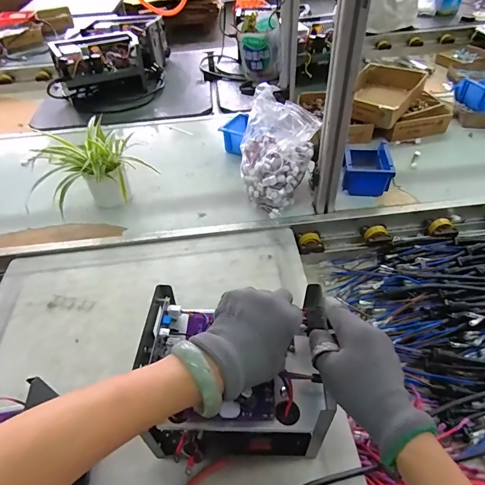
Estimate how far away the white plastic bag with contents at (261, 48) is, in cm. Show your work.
Edge pixels: (263, 16), (272, 80)
Real span ≈ 9.5 cm
Apparent span = √((272 − 263)² + (80 − 16)²) = 65 px
Focal length ≈ 360 px
Distance from the camera = focal length × real span / apparent span = 360 × 9.5 / 65 = 52.6 cm
